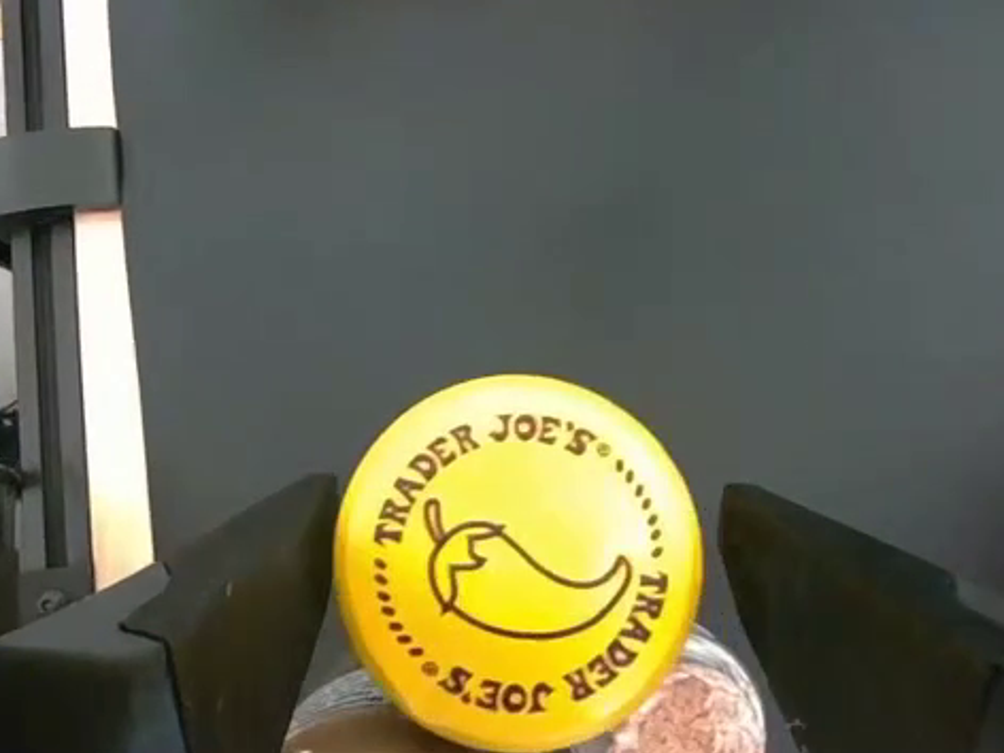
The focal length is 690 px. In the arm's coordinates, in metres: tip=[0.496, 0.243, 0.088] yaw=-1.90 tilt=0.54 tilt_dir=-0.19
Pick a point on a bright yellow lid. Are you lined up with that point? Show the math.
Bright yellow lid: pixel (522, 564)
Spot straight below the gripper: (537, 502)
Gap right in the picture ≈ -0.002 m
Gap up in the picture ≈ -0.007 m
Picture right, in the arm's axes = (cos(yaw), sin(yaw)) = (cos(-1.90), sin(-1.90)) = (-0.323, -0.946)
Picture up, in the arm's axes = (-sin(yaw), cos(yaw)) = (0.946, -0.323)
Move = gap right × picture right + gap up × picture up = -0.002 × (-0.323, -0.946) + (-0.007) × (0.946, -0.323) = (-0.006, 0.004) m
Goal = tip + move = (0.496, 0.243) + (-0.006, 0.004) = (0.490, 0.247) m
Length of the move = √((-0.006)² + 0.004²) = 0.007 m
Lined up (within 0.02 m)? 0.007 < 0.02, so yes
